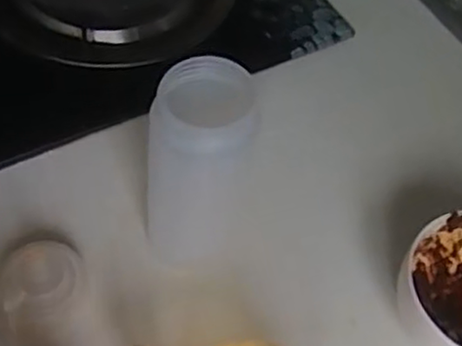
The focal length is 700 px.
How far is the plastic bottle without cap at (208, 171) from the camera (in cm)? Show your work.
Edge pixels: (217, 56), (166, 261)
True span ≈ 12.8 cm
Span in pixels = √((217 − 166)² + (261 − 56)²) = 211 px
Depth = focal length × true span ÷ span in pixels = 700 × 12.8 ÷ 211 = 42.5 cm
